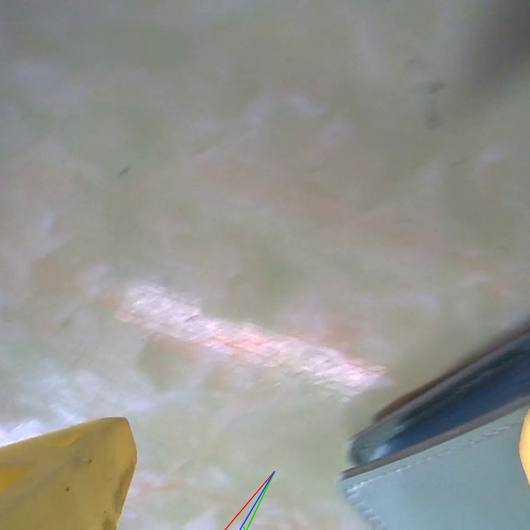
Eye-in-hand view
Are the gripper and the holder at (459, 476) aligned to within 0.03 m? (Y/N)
N
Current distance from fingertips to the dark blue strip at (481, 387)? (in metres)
roughly 0.050 m
